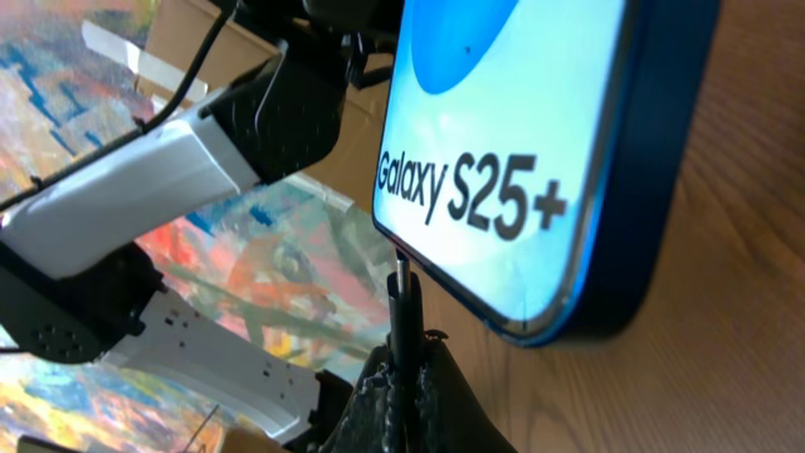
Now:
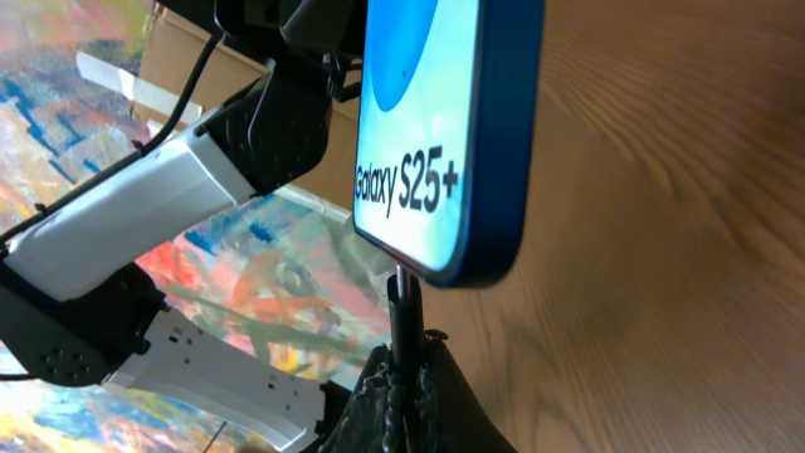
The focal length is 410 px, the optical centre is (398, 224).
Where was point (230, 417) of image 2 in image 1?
[223, 400]
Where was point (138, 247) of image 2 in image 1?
[139, 227]
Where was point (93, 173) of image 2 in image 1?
[94, 146]
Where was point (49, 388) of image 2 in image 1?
[40, 360]
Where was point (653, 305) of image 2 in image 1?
[659, 312]
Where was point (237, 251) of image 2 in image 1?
[236, 233]
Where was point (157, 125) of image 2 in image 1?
[162, 101]
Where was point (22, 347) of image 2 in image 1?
[13, 322]
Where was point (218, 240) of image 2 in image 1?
[217, 221]
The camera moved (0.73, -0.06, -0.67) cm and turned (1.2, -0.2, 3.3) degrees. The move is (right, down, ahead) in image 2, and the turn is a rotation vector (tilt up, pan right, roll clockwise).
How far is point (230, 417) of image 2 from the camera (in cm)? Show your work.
Same point in image 1: (223, 400)
Lens distortion: small
Corrected for the turn = (223, 400) rotated by (-1.2, 0.2, -3.3) degrees = (234, 420)
Parallax in x = 234 − 230 = 4 px, too small to triangulate
Depth ≈ 40.7 cm
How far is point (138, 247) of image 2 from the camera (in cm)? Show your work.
Same point in image 1: (139, 227)
Lens distortion: small
Corrected for the turn = (139, 227) rotated by (-1.2, 0.2, -3.3) degrees = (142, 250)
Parallax in x = 142 − 138 = 4 px, too small to triangulate
Depth ≈ 28.7 cm
